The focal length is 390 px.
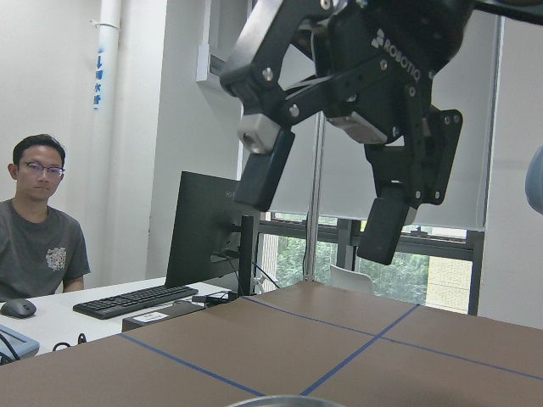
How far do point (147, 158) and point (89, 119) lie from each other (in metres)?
0.61

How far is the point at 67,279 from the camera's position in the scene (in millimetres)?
1677

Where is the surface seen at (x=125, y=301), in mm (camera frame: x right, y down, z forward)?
(-481, 317, 1294)

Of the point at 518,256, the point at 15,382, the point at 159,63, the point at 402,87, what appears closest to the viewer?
the point at 402,87

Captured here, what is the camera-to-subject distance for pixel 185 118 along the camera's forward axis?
255.8 cm

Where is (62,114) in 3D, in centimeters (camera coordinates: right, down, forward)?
(-132.5, -57.3, 249.3)

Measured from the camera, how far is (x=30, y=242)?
153.9 cm

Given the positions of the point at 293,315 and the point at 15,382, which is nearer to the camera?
the point at 15,382

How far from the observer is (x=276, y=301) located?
3.651 ft

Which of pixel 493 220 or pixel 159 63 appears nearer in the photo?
pixel 493 220

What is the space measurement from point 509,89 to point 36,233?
2.39 m

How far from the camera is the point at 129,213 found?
2447 mm

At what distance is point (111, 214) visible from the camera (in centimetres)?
251.8

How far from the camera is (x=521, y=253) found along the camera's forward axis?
2054 mm

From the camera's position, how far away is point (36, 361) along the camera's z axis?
631 mm

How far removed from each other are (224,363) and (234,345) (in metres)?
0.08

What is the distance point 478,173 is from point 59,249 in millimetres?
2216

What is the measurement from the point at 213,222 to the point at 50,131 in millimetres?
1810

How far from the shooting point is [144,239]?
2383 mm

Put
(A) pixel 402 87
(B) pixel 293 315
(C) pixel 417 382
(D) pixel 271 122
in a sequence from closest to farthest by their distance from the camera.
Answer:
1. (D) pixel 271 122
2. (A) pixel 402 87
3. (C) pixel 417 382
4. (B) pixel 293 315

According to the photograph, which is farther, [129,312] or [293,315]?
[129,312]

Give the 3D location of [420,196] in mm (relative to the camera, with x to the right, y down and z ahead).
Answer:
(86, -5, 229)

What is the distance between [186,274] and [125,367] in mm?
470
